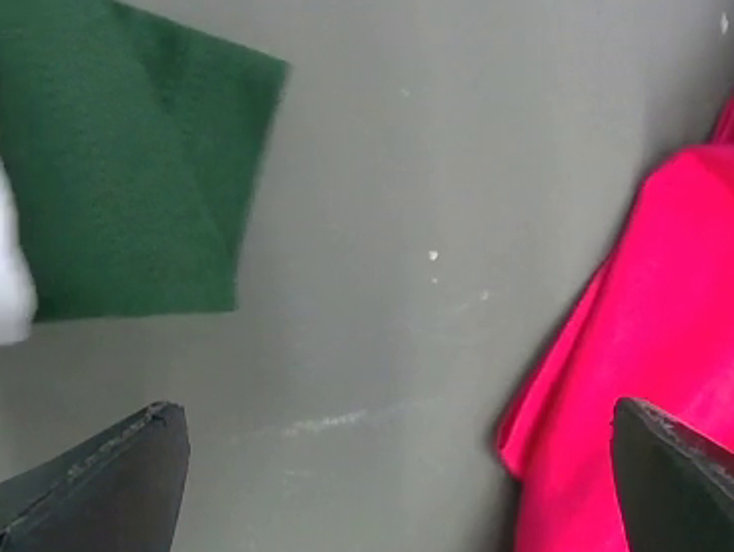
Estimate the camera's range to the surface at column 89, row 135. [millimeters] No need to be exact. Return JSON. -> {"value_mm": 152}
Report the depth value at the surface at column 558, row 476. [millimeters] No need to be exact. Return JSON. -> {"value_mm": 220}
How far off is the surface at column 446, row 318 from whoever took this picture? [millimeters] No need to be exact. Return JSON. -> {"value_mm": 220}
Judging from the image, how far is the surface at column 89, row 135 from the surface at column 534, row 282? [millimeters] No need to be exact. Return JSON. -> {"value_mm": 136}
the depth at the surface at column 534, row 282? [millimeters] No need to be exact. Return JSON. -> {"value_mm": 236}
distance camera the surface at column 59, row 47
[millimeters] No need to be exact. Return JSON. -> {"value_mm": 148}
